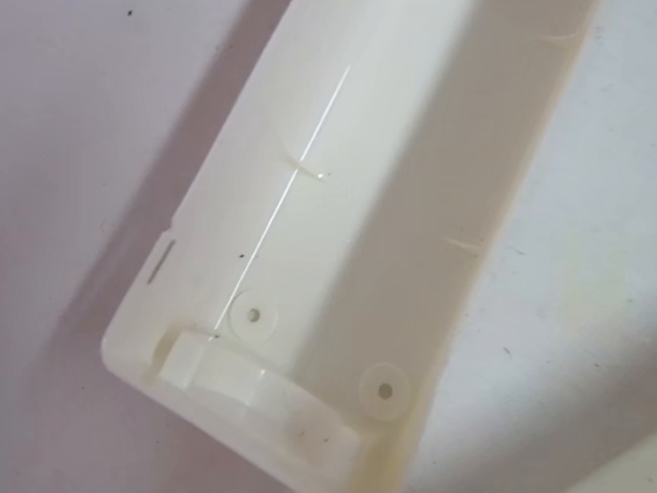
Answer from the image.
The camera is separated from the point at (507, 157) by twenty-two centimetres.
The camera is separated from the point at (480, 432) by twenty-one centimetres.
Seen from the camera, the point at (9, 354) lies at a depth of twenty-four centimetres.
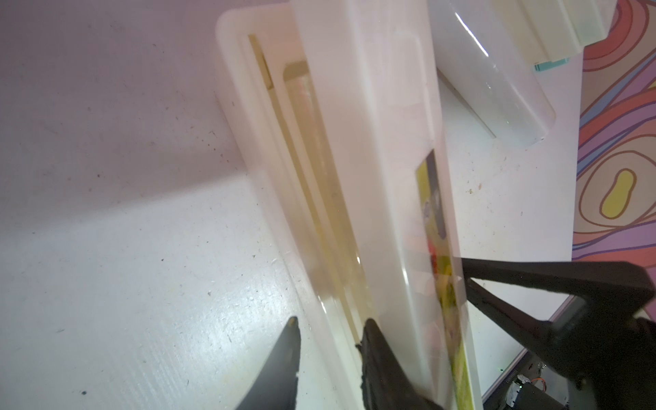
The camera is separated from the point at (558, 70) by thirty-five centimetres.
The camera is separated from the point at (314, 362) by twenty centimetres.
Seen from the camera, the point at (93, 260) lies at a depth of twelve centimetres.
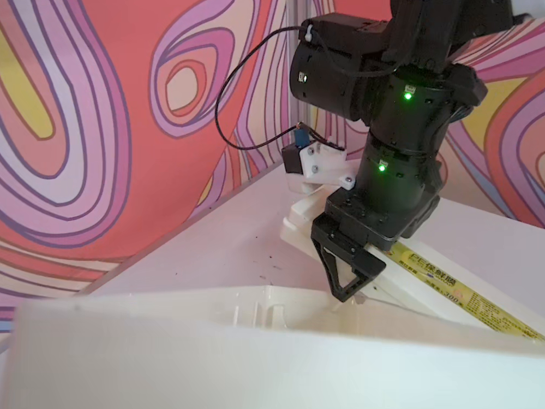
The camera is separated from the point at (309, 87) by thirty centimetres.
The camera is separated from the point at (420, 134) by twenty-seven centimetres.
Seen from the camera, the point at (352, 42) lies at a depth of twenty-six centimetres.
